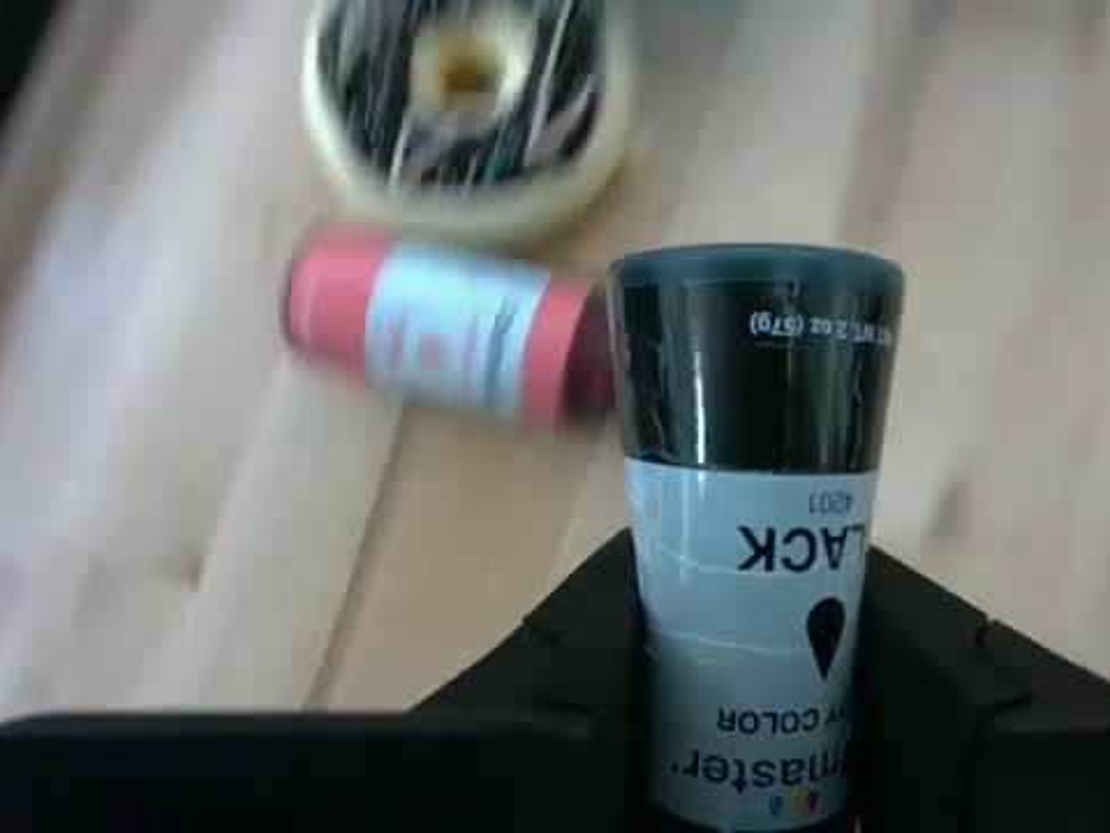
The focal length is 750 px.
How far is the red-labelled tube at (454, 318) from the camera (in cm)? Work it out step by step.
True span ≈ 3.3 cm
Edge pixels: (435, 400), (469, 258)
Span in the image = √((469 - 435)² + (400 - 258)²) = 146 px
Depth = focal length · true span / span in the image = 750 · 3.3 / 146 = 17.0 cm
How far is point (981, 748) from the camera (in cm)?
6.0
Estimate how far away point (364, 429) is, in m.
0.20
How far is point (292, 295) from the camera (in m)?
0.17
